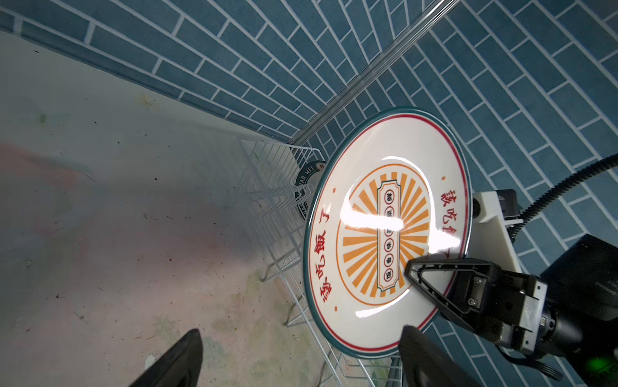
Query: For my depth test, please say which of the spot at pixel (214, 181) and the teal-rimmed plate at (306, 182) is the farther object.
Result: teal-rimmed plate at (306, 182)
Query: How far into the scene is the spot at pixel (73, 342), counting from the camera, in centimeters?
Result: 19.0
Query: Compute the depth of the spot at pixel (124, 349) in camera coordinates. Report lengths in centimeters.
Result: 21.2
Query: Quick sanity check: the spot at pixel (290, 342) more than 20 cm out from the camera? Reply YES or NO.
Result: YES
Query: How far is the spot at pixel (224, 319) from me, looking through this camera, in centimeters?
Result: 30.4
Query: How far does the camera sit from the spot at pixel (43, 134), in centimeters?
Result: 24.6
